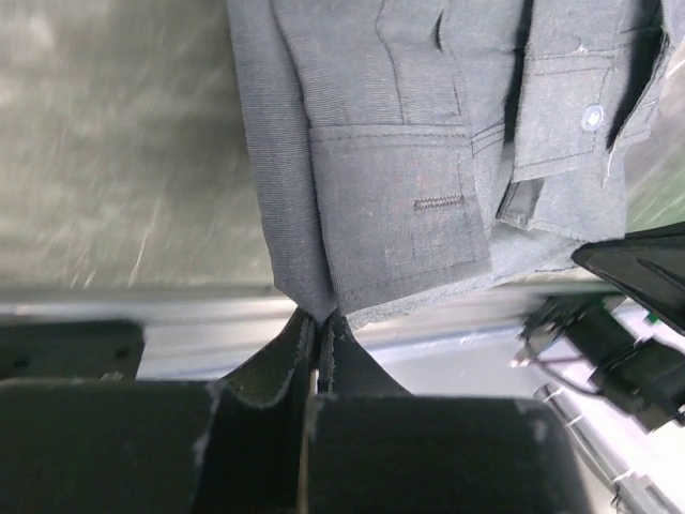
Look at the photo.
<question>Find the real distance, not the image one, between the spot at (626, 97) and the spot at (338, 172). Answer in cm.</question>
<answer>16.5 cm</answer>
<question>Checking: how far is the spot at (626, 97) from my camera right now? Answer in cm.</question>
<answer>19.6 cm</answer>
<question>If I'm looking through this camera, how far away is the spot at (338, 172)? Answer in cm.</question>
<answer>11.8 cm</answer>
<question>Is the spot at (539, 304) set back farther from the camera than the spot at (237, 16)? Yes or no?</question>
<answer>yes</answer>
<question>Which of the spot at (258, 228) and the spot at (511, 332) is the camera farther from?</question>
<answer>the spot at (511, 332)</answer>
